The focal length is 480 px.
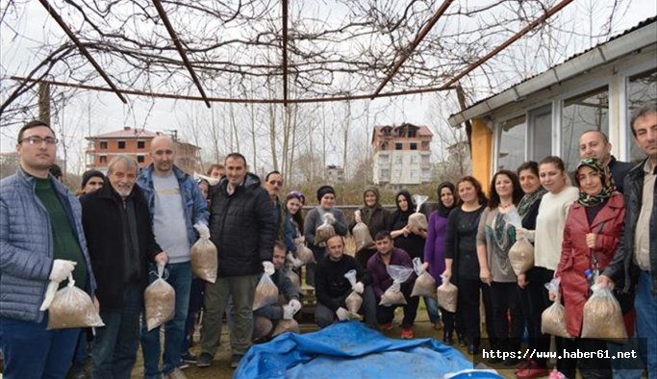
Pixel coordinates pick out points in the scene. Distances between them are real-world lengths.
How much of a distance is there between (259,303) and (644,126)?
335 centimetres

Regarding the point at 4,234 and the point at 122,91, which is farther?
the point at 122,91

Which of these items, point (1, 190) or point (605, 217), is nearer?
point (1, 190)

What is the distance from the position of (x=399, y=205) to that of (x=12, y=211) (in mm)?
4502

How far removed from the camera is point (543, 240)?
3.82 metres

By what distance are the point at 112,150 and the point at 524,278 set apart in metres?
36.9

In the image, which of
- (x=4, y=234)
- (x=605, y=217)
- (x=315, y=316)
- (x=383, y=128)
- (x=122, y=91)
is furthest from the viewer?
(x=383, y=128)

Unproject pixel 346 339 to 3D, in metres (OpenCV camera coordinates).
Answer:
(0.19, 1.52, 4.89)

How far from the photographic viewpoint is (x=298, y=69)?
6461 millimetres

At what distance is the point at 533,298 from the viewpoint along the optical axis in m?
4.14

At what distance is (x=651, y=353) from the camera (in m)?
2.86

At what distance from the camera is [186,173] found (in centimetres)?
417

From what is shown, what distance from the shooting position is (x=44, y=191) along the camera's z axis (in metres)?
2.83

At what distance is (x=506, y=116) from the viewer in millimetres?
6984

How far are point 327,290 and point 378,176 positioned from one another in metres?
15.7

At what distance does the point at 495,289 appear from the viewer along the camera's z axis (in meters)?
4.46

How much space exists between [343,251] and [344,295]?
504 millimetres

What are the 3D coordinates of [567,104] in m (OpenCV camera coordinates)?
(2.79, -0.99, 5.61)

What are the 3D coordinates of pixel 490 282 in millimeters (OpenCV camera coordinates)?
(1506, 865, 4480)

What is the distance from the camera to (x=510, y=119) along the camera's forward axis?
695 cm

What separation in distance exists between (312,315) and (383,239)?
1.37m

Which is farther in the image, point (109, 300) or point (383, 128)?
point (383, 128)

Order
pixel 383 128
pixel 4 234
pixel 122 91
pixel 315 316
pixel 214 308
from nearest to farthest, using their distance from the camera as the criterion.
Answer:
pixel 4 234, pixel 214 308, pixel 315 316, pixel 122 91, pixel 383 128
